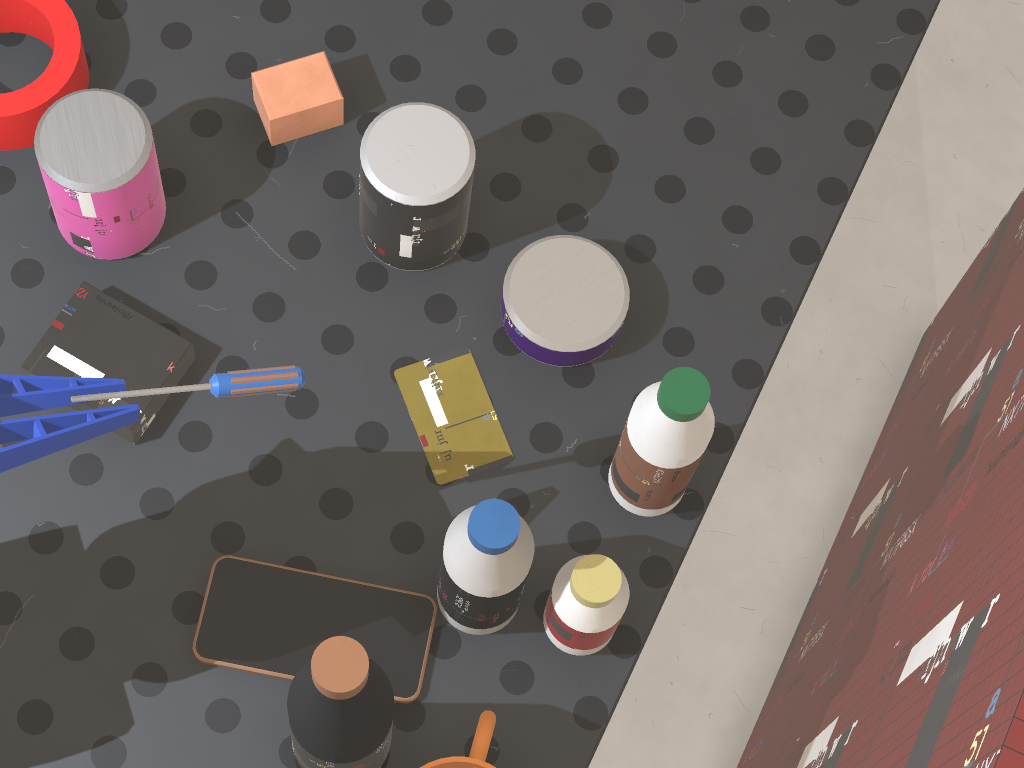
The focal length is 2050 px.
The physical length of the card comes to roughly 0.09 meters.
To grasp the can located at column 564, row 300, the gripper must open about 0.08 meters.
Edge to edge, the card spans 0.05 meters.
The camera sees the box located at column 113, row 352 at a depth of 1.33 meters.
